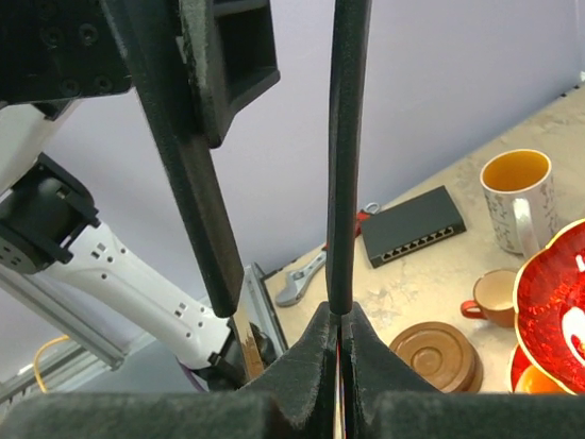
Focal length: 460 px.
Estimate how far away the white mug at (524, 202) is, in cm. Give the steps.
Real span ≈ 8.1 cm
Edges: (490, 212), (554, 194)
Span in pixels = √((554 − 490)² + (212 − 194)²) = 66 px
Distance = focal length × real span / span in pixels = 460 × 8.1 / 66 = 56.5 cm
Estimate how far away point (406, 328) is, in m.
0.597
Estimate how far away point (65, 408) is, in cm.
3.4
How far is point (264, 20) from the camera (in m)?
0.149
